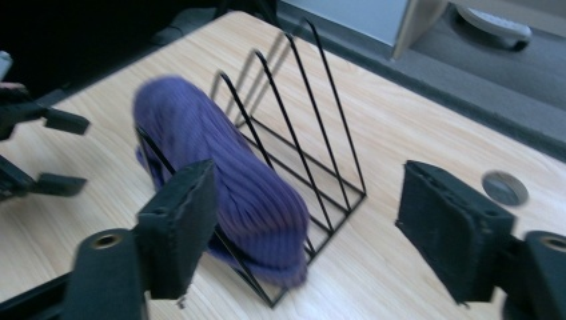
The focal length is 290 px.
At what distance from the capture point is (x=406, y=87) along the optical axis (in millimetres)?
1312

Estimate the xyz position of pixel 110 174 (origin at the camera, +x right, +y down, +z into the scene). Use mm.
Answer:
(-214, 18, 359)

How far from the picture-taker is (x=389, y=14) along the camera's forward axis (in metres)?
1.301

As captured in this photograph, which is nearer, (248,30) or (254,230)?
(254,230)

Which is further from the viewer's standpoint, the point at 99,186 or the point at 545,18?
the point at 545,18

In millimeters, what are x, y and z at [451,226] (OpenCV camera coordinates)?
(42, 16, 71)

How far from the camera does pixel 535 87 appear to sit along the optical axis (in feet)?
4.213

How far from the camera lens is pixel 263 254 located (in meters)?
0.220

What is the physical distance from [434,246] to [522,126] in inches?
56.21

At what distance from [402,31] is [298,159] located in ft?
4.036

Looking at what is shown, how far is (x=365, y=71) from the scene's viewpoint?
46.7 cm

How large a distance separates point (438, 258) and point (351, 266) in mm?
226

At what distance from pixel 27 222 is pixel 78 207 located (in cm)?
5.3

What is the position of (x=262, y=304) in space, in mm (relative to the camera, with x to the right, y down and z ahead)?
(-19, 135, 268)

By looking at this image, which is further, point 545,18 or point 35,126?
point 545,18

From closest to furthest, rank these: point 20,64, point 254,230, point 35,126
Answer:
point 254,230
point 35,126
point 20,64

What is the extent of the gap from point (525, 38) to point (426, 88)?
0.590 m

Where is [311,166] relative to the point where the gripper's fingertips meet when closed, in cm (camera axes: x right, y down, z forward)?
(2.7, 0.1, 24.5)

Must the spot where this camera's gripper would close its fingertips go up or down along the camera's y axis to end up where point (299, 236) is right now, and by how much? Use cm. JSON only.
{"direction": "down", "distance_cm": 4.8}

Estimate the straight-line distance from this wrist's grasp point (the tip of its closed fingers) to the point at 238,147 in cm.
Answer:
7.6

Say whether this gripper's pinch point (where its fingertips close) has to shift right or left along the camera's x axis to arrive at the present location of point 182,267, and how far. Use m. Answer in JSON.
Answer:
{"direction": "left", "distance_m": 0.033}

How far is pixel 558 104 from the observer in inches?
48.01

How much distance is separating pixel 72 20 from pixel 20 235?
1.225 meters

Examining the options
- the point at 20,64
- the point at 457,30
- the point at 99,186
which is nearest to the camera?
the point at 99,186

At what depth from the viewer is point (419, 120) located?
0.401 m

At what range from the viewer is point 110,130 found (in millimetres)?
404

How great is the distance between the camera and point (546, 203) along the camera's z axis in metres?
0.324
